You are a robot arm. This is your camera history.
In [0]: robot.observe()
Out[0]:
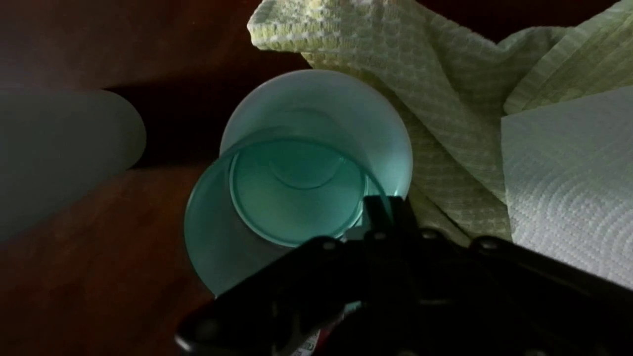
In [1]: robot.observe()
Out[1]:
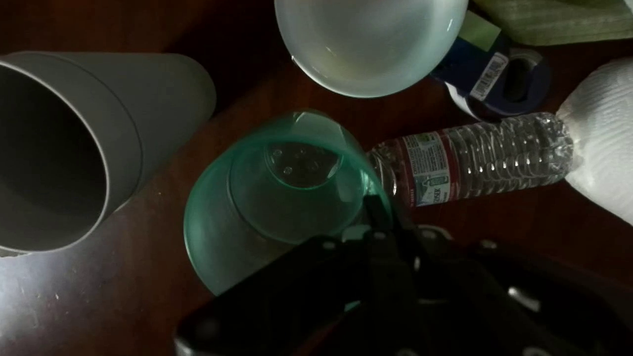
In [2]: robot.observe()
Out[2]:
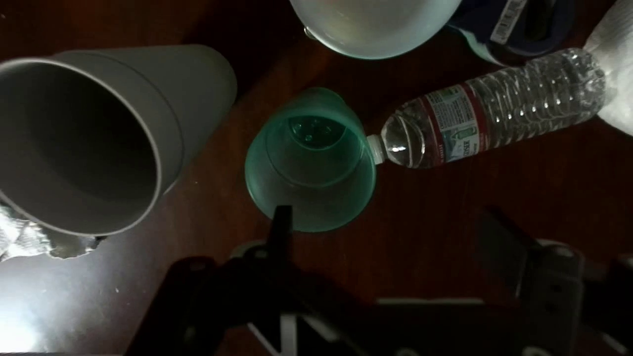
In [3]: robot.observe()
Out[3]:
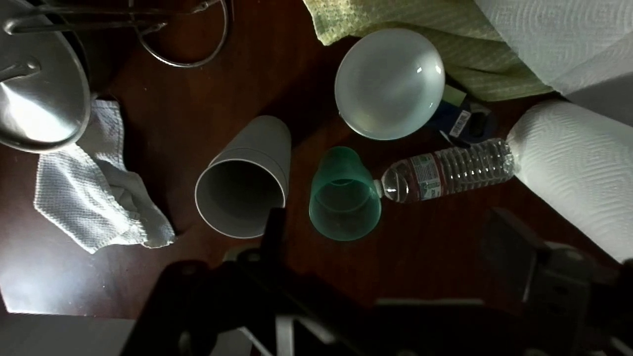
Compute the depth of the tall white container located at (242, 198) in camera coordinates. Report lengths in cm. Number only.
43.6
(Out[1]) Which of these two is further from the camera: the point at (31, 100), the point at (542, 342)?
point at (31, 100)
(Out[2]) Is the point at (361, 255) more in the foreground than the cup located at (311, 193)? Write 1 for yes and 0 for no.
0
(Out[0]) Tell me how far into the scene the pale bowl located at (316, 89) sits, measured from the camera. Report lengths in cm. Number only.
24.5
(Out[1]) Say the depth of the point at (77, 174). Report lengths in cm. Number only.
23.5
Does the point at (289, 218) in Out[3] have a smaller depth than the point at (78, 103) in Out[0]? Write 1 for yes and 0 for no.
0
